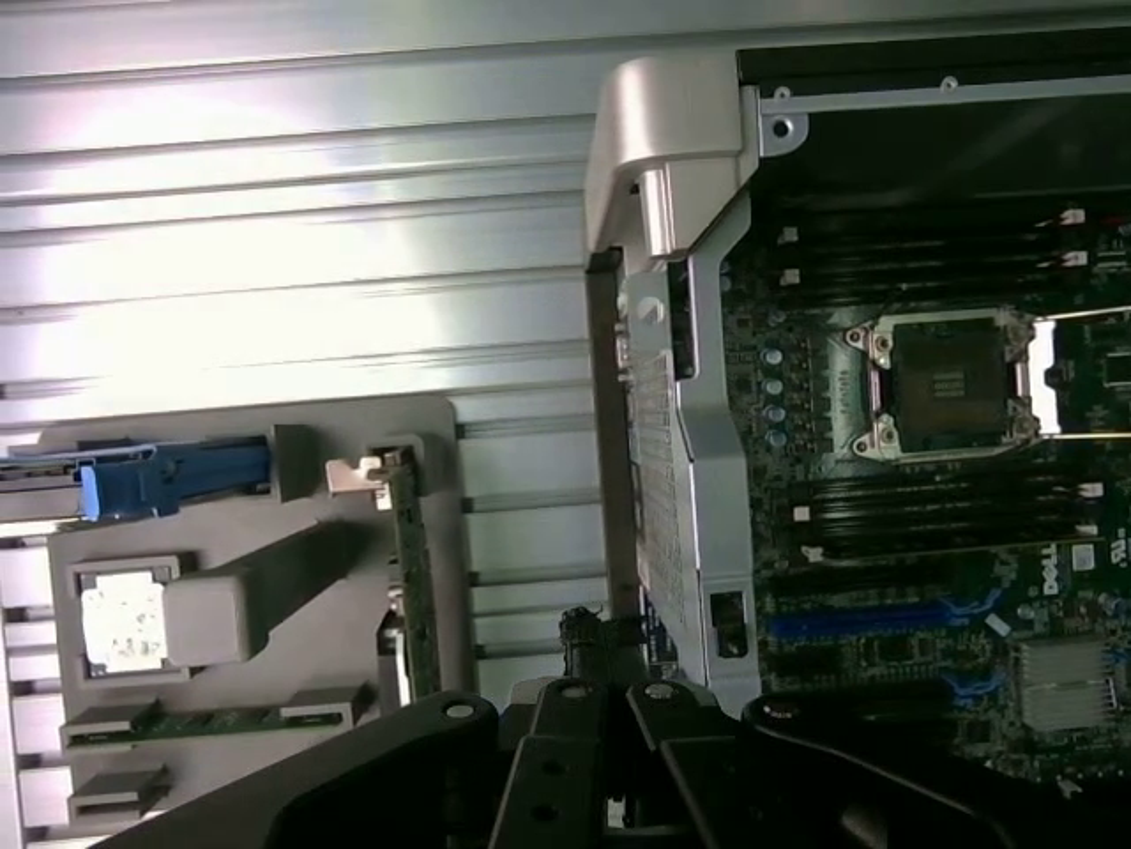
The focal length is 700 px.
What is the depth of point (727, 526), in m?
0.20
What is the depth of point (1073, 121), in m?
0.24
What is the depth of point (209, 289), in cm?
36.8
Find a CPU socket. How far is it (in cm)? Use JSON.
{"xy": [948, 372], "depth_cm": 35.2}
